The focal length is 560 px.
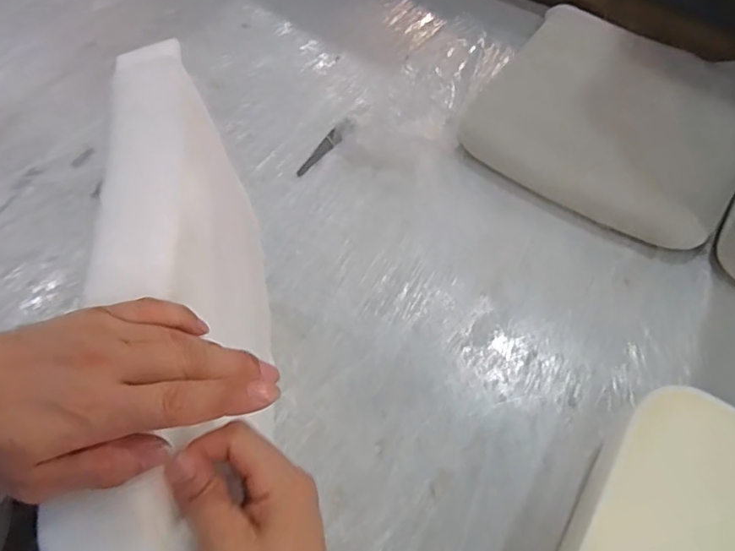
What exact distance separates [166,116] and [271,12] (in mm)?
899

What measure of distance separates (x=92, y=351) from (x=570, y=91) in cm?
89.6

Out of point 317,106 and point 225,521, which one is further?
point 317,106

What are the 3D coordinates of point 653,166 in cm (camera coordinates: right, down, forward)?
(46.4, -17.7, 90.7)

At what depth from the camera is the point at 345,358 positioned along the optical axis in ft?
2.693

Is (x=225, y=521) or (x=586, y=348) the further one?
(x=586, y=348)

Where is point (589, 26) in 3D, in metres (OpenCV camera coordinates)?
(0.411, -0.460, 1.039)

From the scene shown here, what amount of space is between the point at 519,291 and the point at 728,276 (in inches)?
12.30

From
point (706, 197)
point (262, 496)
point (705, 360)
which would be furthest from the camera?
point (706, 197)

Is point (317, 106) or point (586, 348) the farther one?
point (317, 106)

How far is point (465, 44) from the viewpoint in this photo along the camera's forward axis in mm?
1132

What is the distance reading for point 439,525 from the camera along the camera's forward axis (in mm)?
699

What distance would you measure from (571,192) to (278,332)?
0.532m

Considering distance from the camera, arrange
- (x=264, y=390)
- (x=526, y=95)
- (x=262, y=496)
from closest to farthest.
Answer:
(x=264, y=390) → (x=262, y=496) → (x=526, y=95)

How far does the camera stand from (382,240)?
0.911 meters

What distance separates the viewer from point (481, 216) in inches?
36.74

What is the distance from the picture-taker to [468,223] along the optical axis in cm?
92.9

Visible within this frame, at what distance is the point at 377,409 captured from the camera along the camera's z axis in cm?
78.2

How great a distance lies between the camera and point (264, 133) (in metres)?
1.043

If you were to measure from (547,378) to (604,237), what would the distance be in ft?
0.873

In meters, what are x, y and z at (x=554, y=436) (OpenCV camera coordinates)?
(0.249, 0.214, 0.739)

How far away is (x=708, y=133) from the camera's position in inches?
36.71

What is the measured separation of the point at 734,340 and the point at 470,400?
1.288ft
